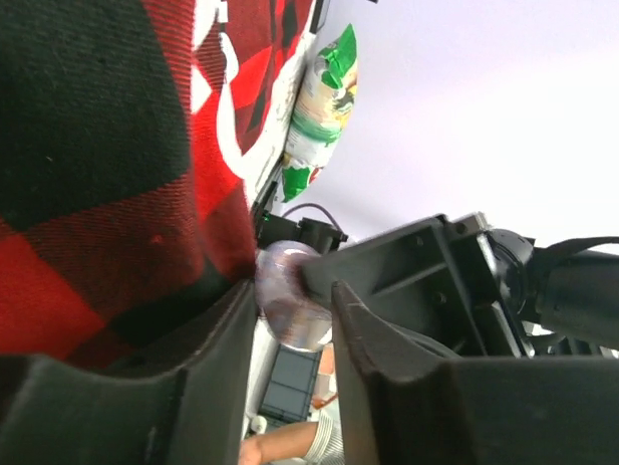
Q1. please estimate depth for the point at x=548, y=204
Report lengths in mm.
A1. 855 mm

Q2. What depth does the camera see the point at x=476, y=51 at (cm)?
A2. 67.4 cm

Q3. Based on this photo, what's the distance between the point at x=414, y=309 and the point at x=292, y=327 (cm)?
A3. 6.8 cm

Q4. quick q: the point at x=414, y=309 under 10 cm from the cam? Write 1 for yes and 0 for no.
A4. 0

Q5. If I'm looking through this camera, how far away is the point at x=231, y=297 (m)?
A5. 0.119 m

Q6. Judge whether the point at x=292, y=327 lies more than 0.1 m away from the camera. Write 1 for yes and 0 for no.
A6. 1

